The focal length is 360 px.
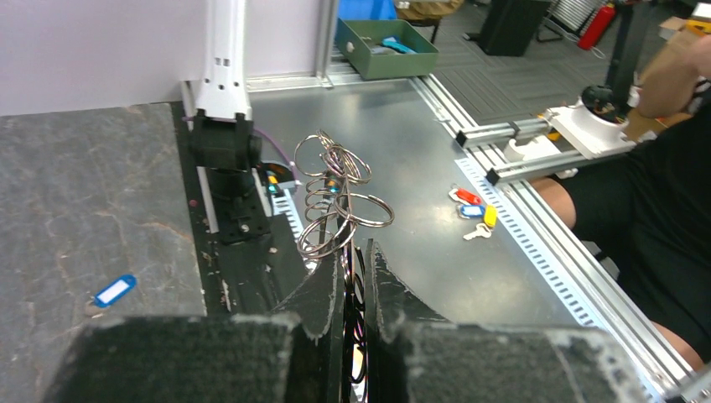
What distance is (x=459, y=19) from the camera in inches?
131.54

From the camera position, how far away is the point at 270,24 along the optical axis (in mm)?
707

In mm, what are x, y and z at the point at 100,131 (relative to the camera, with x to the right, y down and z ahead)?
(-440, -120, 605)

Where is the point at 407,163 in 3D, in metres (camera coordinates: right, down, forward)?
(0.087, -0.074, 0.692)

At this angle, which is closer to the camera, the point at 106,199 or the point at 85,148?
the point at 106,199

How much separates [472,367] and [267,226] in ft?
1.73

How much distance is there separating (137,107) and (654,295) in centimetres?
105.5

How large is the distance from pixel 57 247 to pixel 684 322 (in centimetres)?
101.6

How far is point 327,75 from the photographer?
32.57 inches

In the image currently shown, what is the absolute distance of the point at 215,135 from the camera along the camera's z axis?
449 millimetres

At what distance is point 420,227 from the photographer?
0.60 meters

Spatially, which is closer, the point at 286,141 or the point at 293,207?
the point at 293,207

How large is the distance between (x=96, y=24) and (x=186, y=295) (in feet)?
1.59

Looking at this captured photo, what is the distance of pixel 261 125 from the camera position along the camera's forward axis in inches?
27.08

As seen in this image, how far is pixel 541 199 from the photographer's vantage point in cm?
70.2

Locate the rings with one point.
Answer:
[339,197]

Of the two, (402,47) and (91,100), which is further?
(402,47)

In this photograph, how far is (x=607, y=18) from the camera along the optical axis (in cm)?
336.4
